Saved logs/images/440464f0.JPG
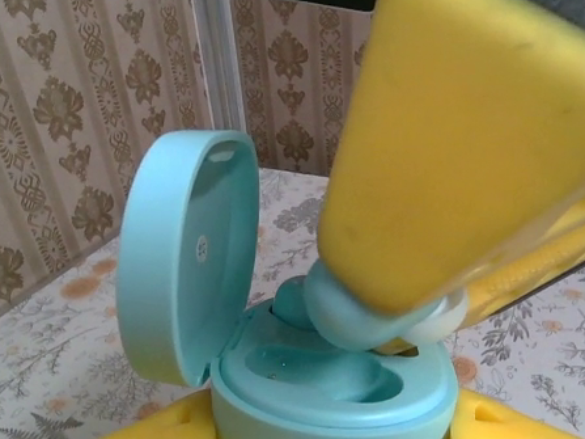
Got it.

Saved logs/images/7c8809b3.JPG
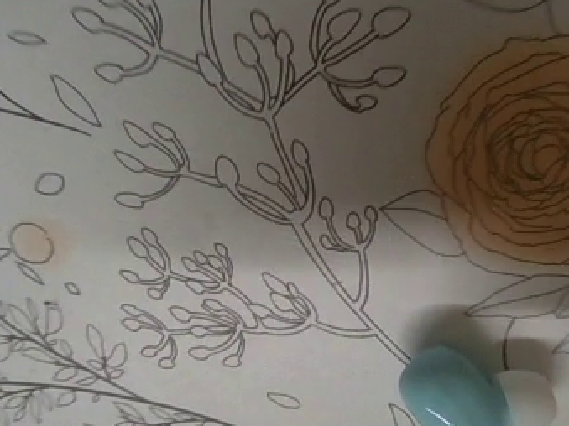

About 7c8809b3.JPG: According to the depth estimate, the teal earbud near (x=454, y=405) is 10.9 cm from the camera.
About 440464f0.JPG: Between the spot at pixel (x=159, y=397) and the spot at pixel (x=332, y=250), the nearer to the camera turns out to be the spot at pixel (x=332, y=250).
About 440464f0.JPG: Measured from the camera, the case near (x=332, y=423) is 6.4 cm away.
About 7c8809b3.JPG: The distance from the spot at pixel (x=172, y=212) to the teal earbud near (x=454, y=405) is 6.1 cm.
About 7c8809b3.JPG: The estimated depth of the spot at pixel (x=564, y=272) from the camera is 11.1 cm.
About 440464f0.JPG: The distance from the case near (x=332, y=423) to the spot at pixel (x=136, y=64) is 70.3 cm.
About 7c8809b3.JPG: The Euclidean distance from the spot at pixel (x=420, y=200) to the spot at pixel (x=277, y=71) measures 3.2 cm.
